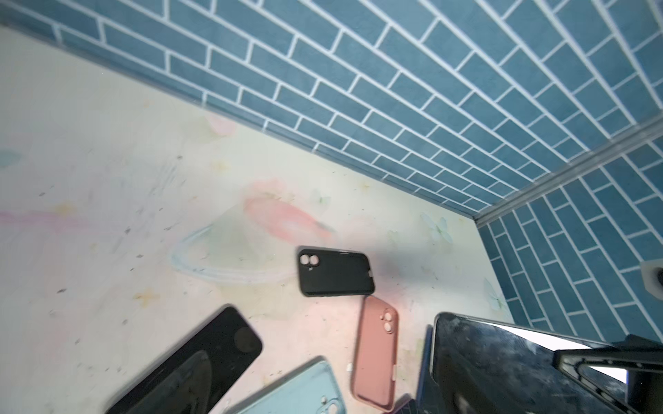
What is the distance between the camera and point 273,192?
Maybe 16.7 inches.
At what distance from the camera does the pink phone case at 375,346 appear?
Somewhere near 15.2 inches.
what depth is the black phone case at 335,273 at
Roughly 16.0 inches from the viewpoint.
